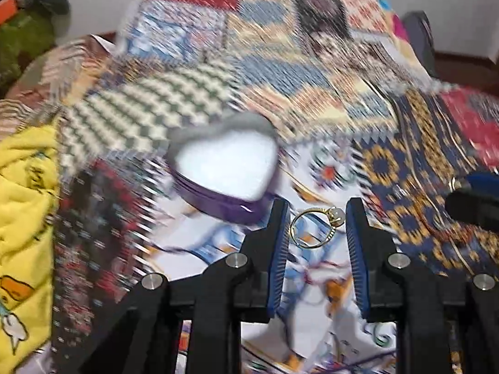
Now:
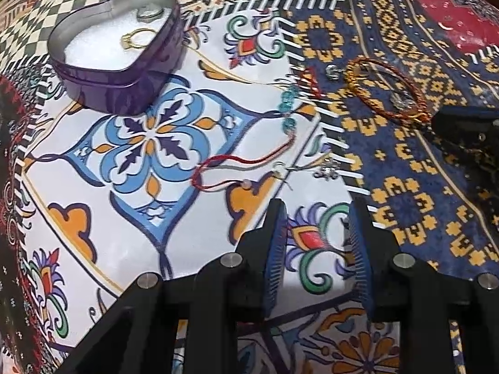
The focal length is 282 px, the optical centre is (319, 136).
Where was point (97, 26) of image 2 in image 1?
[203, 142]
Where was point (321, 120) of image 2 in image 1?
hidden
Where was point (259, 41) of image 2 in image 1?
[337, 169]
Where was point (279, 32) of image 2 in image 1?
[352, 161]
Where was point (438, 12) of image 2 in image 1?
[470, 130]
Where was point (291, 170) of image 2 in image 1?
hidden
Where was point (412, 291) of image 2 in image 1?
on the gripper
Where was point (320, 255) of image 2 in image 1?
[384, 324]
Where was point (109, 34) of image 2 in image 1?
[219, 155]
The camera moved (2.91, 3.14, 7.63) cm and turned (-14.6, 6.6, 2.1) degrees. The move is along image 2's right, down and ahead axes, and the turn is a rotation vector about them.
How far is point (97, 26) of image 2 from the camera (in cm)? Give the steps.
Same point in image 1: (203, 142)
Lens distortion: too large to triangulate
Estimated depth: about 14.4 cm
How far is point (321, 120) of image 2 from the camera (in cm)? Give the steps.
Same point in image 1: hidden, so can't triangulate
Estimated depth: about 16.7 cm
